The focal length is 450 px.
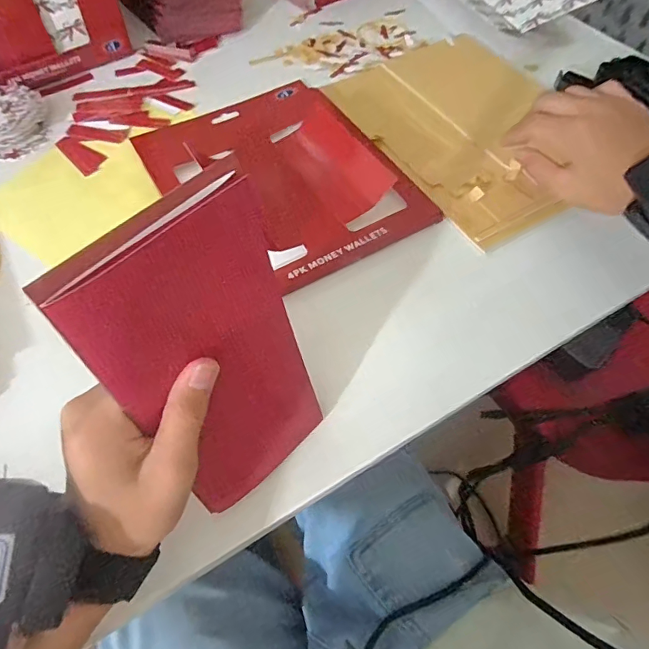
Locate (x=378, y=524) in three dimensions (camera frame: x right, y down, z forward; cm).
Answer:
(4.5, 17.0, 38.7)

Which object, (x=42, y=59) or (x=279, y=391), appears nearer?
(x=279, y=391)

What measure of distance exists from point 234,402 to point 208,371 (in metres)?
0.06

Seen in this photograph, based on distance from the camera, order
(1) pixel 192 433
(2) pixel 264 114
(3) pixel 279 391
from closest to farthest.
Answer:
(1) pixel 192 433 → (3) pixel 279 391 → (2) pixel 264 114

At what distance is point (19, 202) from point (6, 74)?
164mm

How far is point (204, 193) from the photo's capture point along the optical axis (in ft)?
0.55

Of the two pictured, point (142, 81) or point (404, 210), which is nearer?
point (404, 210)

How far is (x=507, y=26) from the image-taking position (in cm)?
50.1

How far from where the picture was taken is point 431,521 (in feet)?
1.30

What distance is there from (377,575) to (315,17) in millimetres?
620

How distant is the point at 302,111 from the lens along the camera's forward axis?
1.425ft

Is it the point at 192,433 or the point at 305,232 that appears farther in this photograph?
the point at 305,232

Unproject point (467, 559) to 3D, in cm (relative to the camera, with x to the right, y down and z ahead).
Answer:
(11.9, 19.7, 38.5)

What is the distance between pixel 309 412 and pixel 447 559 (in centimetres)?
20.4

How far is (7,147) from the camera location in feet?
1.37

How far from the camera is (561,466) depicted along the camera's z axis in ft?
2.04

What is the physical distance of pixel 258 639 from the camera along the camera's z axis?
0.34 m

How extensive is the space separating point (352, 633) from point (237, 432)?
0.20m

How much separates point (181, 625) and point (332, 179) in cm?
37.0

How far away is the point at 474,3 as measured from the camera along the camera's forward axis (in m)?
0.51

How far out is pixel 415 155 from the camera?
0.42 metres

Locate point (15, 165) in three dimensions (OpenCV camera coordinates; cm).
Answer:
(-29.7, -15.3, 41.0)

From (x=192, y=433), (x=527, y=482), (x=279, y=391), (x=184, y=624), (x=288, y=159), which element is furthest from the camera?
(x=527, y=482)
